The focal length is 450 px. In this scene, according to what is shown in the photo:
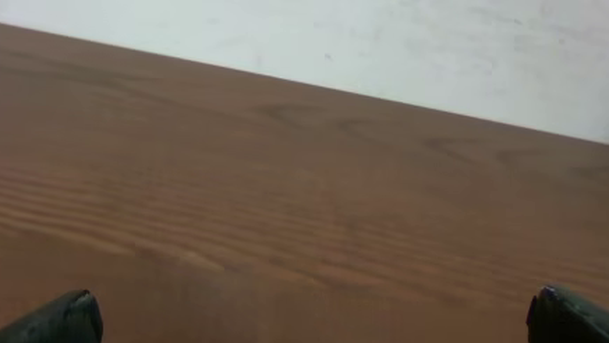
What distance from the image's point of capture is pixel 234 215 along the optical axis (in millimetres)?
363

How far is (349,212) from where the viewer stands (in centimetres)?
39.5

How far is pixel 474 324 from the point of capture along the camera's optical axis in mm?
319

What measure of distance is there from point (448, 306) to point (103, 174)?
0.29m

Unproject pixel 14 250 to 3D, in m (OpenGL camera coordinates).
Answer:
(-0.186, -0.050, -0.296)

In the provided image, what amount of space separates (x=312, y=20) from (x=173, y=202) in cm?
30.6

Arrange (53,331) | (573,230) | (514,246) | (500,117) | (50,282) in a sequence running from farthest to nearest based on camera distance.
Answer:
(500,117) > (573,230) > (514,246) > (50,282) > (53,331)

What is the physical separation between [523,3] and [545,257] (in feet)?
1.03

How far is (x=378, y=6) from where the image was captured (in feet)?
1.77

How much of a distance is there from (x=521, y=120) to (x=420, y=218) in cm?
30.8

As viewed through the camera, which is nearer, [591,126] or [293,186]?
[293,186]

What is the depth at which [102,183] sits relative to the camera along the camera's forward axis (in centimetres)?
36.4

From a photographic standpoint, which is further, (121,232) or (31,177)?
(31,177)

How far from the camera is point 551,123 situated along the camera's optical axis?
616mm

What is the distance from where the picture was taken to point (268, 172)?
0.42 meters

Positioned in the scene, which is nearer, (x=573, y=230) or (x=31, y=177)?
(x=31, y=177)

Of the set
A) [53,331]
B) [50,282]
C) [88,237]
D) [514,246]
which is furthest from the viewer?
[514,246]

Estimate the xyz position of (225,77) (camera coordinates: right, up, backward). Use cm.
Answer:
(-9.9, 11.8, -56.5)

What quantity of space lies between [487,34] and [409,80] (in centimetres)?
11.1

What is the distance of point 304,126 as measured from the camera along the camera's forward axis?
1.653 feet

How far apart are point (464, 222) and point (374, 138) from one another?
0.480 feet

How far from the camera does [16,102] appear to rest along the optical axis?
43.3 cm

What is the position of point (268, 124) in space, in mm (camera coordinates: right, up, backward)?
(-39, 51, -491)
